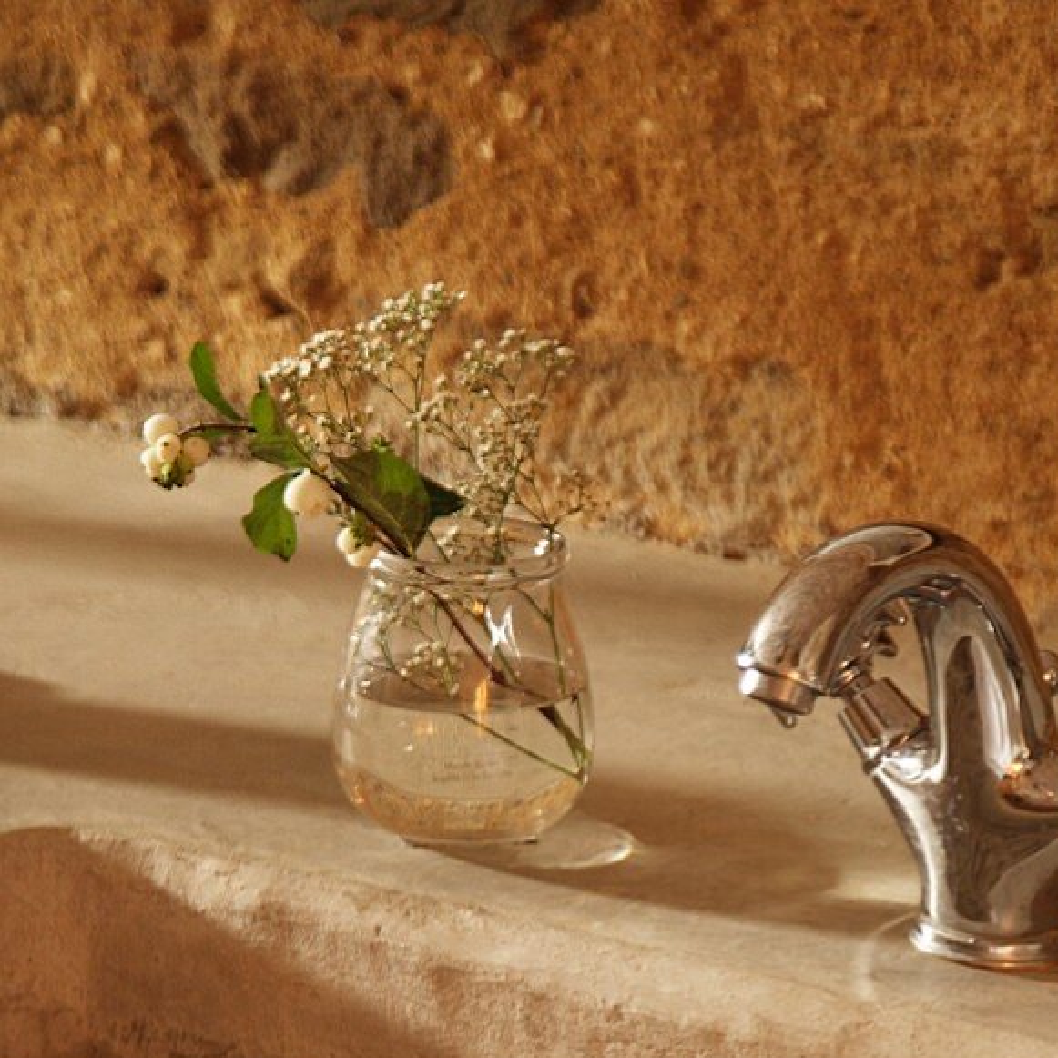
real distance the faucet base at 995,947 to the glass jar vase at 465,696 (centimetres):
18.7
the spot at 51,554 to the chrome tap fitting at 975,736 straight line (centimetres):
55.6
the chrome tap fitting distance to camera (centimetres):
111.0
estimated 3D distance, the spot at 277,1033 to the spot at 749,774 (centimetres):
21.1
